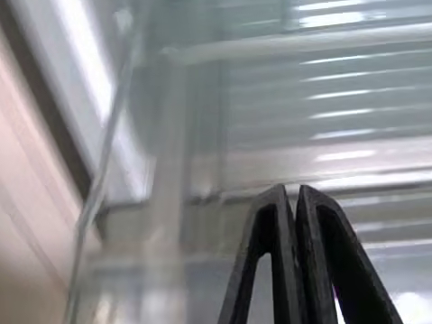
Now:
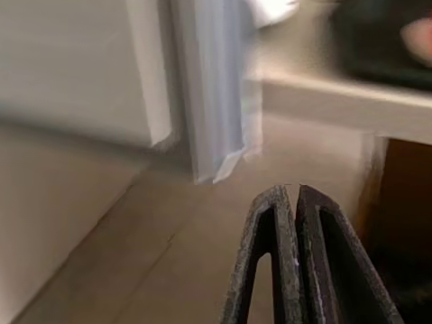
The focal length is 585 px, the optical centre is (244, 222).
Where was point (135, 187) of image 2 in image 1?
hidden
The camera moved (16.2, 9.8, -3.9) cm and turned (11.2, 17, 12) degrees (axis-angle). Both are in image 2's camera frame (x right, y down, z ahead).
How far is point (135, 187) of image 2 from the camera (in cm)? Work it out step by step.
In image 1: hidden, so can't triangulate
Depth by eye ≈ 172.4 cm
